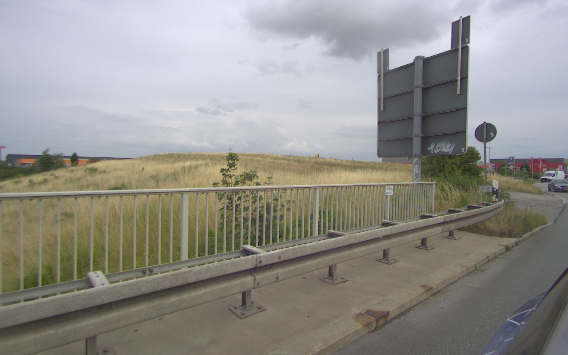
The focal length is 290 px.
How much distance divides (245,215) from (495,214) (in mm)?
6517

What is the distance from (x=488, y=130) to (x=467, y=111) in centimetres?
91

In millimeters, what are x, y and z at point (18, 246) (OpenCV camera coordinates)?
(-13943, 3721, 15661)

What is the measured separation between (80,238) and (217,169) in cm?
1033

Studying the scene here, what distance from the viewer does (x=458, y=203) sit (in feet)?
25.8

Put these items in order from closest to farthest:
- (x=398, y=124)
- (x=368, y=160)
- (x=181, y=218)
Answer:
1. (x=398, y=124)
2. (x=181, y=218)
3. (x=368, y=160)

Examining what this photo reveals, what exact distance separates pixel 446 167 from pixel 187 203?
16.1 meters

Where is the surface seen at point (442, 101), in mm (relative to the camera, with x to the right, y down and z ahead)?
(5735, -2464, 10411)

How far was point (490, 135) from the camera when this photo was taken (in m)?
9.08

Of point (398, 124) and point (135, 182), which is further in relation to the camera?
point (135, 182)

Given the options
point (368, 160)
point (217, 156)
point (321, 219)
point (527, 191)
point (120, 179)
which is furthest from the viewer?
point (217, 156)

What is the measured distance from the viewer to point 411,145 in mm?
11432

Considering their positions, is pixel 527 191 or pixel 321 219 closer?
pixel 321 219

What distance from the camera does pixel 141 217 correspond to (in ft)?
50.2

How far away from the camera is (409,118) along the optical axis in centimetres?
1153

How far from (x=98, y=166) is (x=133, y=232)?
1714 inches

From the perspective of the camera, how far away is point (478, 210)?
6.12m

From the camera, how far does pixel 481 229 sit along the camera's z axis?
6.94 m

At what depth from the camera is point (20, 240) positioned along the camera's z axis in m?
16.3

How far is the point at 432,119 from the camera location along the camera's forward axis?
1068cm

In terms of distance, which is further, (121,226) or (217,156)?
(217,156)

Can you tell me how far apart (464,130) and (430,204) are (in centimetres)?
359

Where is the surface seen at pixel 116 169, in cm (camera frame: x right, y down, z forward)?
(-2328, -63, 4184)
